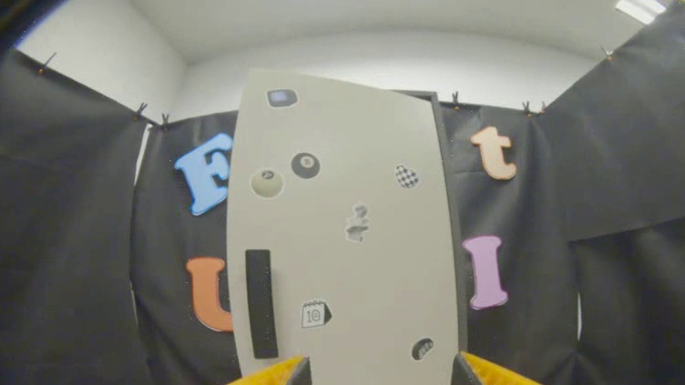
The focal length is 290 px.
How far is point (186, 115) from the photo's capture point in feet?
4.852

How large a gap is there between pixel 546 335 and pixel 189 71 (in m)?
2.646

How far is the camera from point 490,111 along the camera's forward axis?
3.903 feet

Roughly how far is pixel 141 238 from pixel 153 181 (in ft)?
0.878

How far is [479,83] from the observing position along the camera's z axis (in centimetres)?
137.3

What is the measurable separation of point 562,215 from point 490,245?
0.388 m

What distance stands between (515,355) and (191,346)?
49.54 inches

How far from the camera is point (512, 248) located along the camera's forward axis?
38.65 inches

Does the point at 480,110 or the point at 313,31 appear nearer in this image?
the point at 480,110

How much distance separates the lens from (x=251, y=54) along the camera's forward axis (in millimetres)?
1636

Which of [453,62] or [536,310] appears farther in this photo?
[453,62]

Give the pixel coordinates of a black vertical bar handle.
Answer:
[260, 303]

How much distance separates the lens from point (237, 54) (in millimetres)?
1655

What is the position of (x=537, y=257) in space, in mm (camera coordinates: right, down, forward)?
(774, 265, 951)

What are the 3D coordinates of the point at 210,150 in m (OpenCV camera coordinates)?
(-0.523, -0.210, 1.079)

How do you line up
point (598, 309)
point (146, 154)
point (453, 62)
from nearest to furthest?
point (598, 309)
point (146, 154)
point (453, 62)

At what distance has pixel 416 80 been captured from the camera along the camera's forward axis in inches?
55.48

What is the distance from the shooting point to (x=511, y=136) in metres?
1.140
